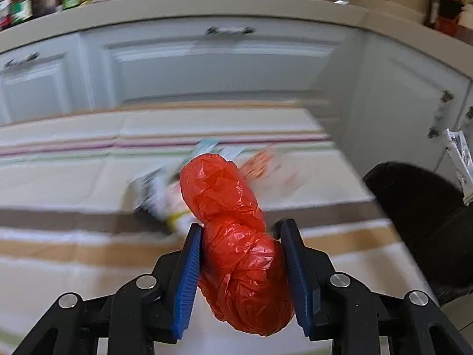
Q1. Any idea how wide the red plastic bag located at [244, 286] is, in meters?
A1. 0.029

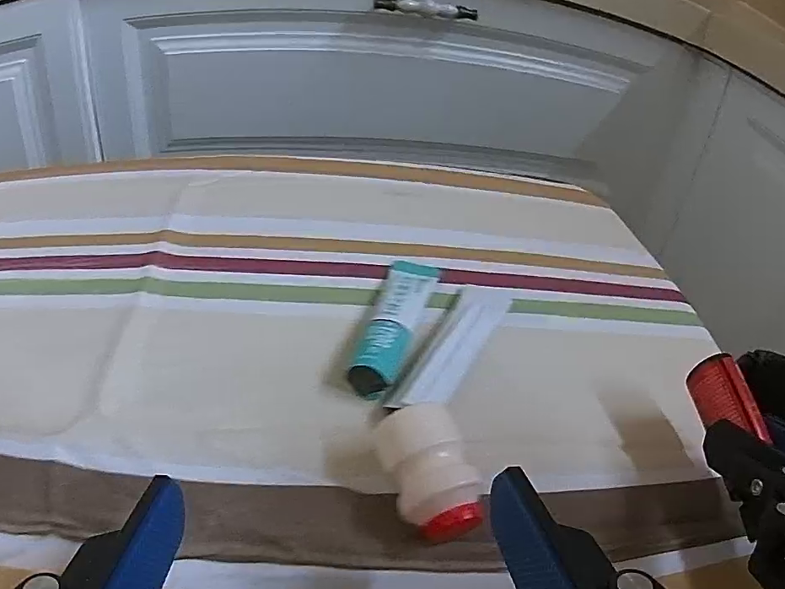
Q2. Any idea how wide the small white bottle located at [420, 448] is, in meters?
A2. 0.021

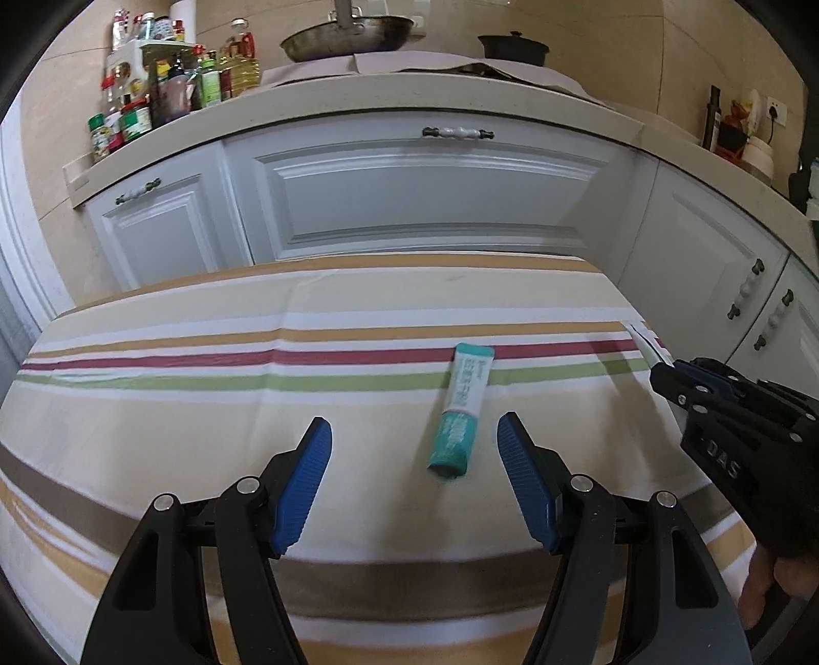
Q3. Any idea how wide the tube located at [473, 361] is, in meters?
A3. 0.017

